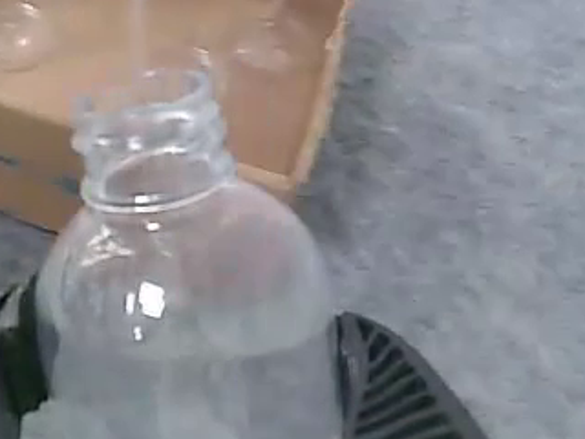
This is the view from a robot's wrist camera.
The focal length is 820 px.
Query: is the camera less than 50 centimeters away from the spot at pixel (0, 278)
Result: Yes.
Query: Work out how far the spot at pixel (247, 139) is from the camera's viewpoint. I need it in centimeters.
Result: About 30.4 centimeters.
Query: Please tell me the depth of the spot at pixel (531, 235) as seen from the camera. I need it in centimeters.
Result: About 30.2 centimeters.
